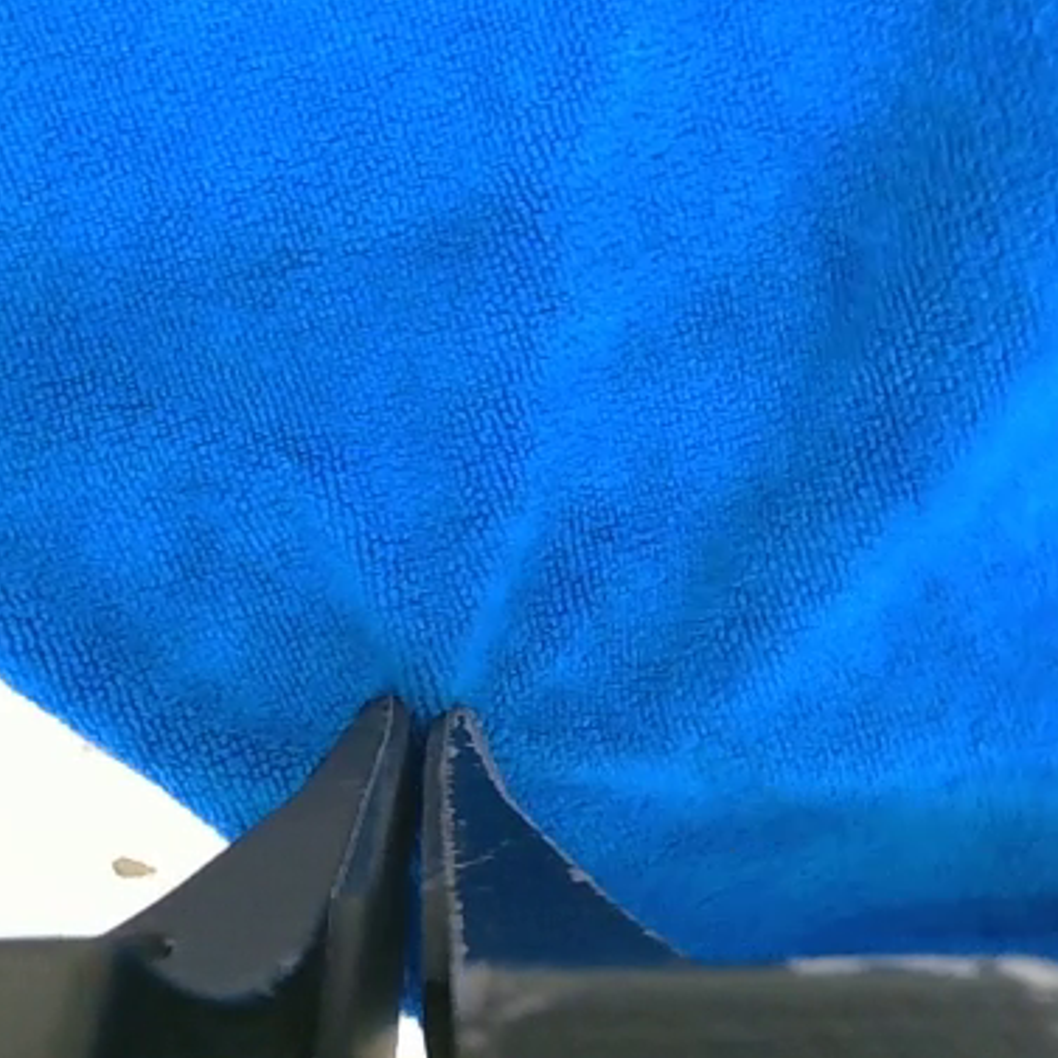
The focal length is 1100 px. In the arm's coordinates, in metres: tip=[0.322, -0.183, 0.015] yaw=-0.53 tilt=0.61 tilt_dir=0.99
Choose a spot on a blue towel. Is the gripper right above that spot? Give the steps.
Blue towel: pixel (736, 326)
Going straight down, the gripper lands at: (417, 728)
Gap right in the image ≈ 0.042 m
Gap up in the image ≈ 0.053 m
Image right, in the arm's axes = (cos(yaw), sin(yaw)) = (cos(-0.53), sin(-0.53)) = (0.863, -0.506)
Image up, in the arm's axes = (-sin(yaw), cos(yaw)) = (0.506, 0.863)
Move = gap right × image right + gap up × image up = 0.042 × (0.863, -0.506) + 0.053 × (0.506, 0.863) = (0.063, 0.024) m
Target = tip + move = (0.322, -0.183) + (0.063, 0.024) = (0.385, -0.159) m
Distance to move = √(0.063² + 0.024²) = 0.067 m
Lined up (within 0.02 m)? 0.067 ≥ 0.02, so no
